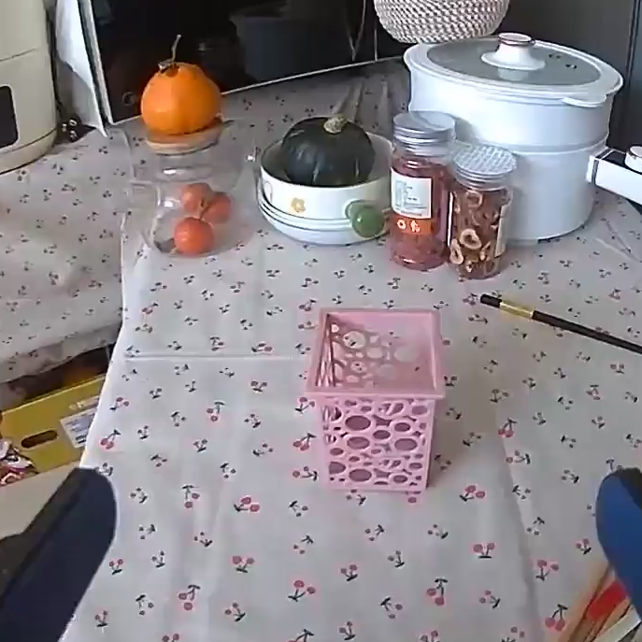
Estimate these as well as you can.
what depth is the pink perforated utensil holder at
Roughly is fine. Approx. 0.33 m.
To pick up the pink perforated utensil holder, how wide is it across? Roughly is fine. Approx. 0.07 m.
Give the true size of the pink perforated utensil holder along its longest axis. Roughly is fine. Approx. 0.12 m.
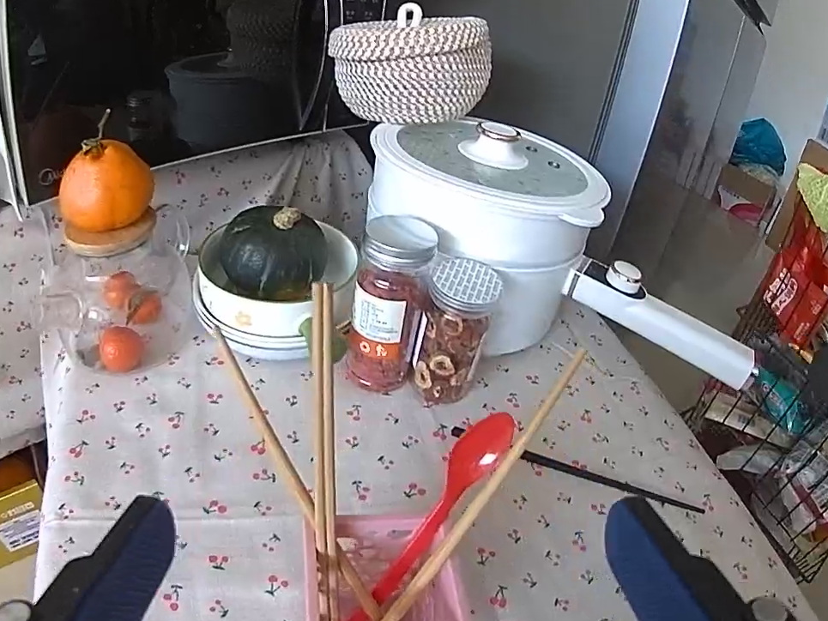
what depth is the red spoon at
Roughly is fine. Approx. 0.26 m.
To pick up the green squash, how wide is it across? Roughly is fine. Approx. 0.10 m.
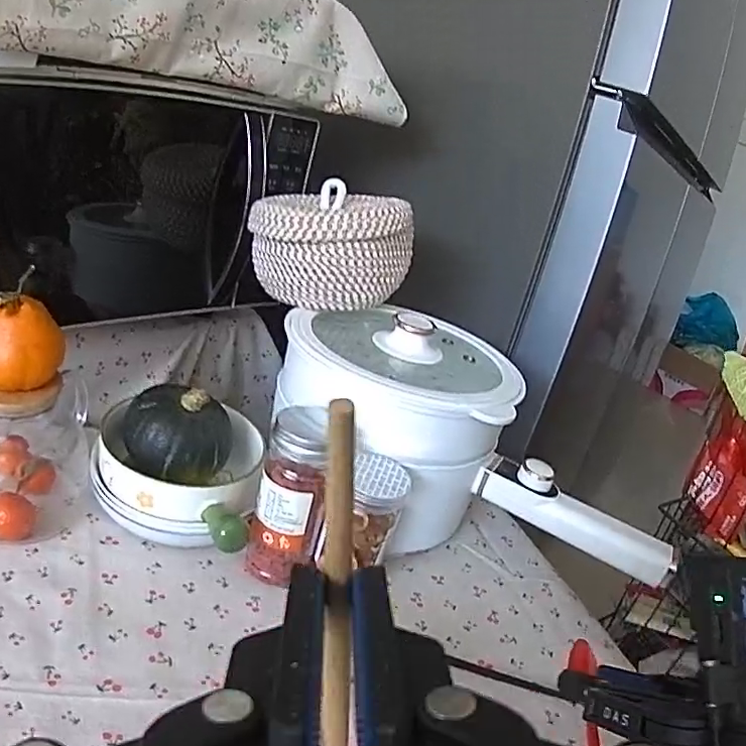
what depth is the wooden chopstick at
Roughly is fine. Approx. 0.13 m.
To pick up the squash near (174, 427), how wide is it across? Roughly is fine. Approx. 0.10 m.
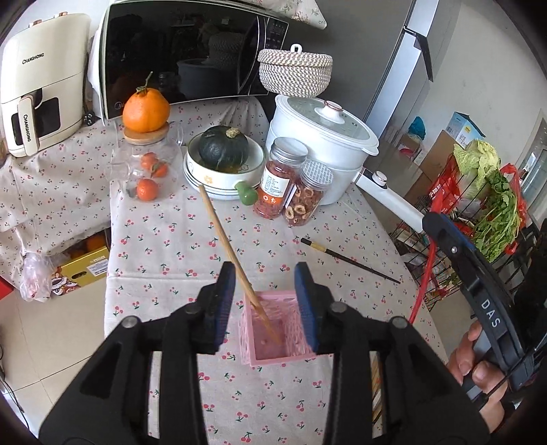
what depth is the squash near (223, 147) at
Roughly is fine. Approx. 0.35 m.
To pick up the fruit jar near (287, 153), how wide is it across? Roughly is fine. Approx. 0.05 m.
